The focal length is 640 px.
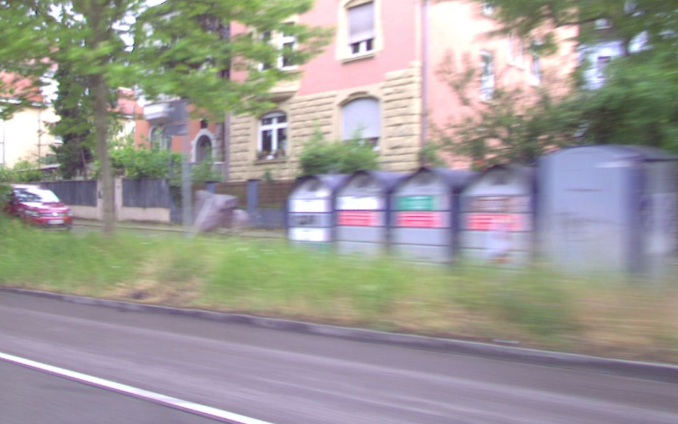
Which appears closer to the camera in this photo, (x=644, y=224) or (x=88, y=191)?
(x=644, y=224)

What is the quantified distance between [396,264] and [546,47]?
3.57 metres

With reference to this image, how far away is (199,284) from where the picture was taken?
979 centimetres

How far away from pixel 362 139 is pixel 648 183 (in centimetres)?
1332

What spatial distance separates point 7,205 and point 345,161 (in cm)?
1036

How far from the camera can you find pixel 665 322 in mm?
6389

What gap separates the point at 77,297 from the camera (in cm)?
1042

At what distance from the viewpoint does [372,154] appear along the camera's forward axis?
2010cm

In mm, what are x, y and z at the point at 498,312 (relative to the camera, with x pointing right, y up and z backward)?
(1630, -1021, -7128)

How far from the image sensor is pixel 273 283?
8.94 m

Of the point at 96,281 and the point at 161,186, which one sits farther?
the point at 161,186

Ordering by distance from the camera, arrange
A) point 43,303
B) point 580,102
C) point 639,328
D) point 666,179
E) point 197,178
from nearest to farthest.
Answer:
point 639,328, point 666,179, point 43,303, point 580,102, point 197,178

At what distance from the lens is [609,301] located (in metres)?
6.86

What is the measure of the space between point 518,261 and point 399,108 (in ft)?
51.1

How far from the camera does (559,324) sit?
674cm

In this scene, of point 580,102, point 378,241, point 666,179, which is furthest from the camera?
point 580,102

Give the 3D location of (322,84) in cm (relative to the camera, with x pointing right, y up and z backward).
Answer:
(-71, 473, -2474)

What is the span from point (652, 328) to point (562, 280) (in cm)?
141

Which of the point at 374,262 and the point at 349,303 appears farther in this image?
the point at 374,262

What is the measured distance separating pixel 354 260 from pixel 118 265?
15.8 feet

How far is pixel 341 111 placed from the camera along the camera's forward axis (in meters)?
24.4

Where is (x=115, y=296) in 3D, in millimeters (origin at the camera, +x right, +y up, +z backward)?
(-3723, -1373, -10220)

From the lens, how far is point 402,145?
2246cm
